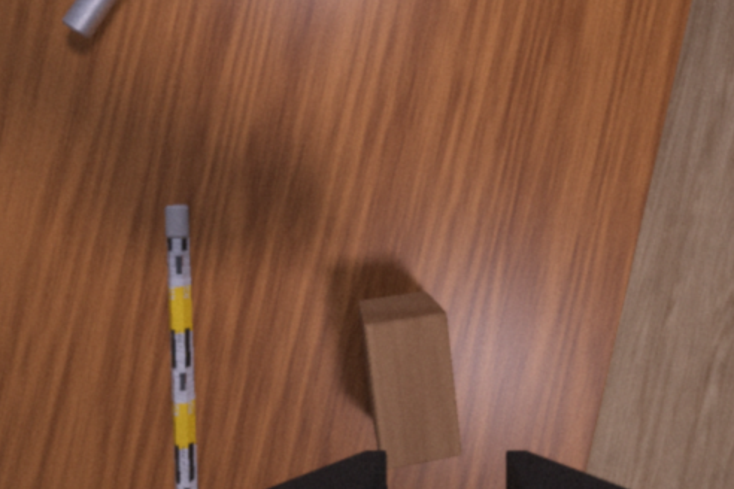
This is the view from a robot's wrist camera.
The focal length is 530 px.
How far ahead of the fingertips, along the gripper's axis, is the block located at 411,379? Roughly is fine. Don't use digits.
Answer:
Eight centimetres.
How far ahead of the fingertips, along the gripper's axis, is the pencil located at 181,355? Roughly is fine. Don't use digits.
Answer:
Ten centimetres.
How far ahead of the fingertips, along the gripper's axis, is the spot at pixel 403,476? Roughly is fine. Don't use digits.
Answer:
Thirteen centimetres.
